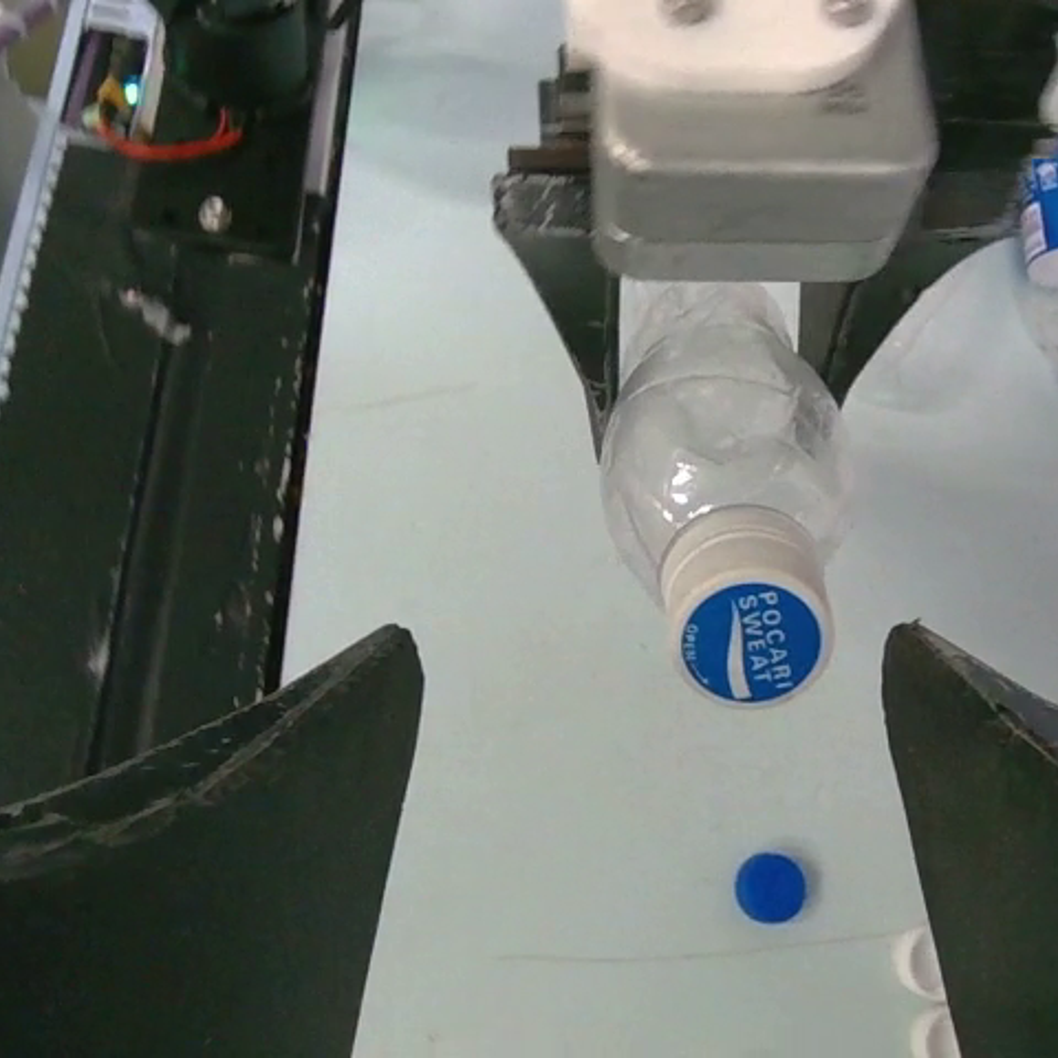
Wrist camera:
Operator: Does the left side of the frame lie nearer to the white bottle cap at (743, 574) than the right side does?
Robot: no
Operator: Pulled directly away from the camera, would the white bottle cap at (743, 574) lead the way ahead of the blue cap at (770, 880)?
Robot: no
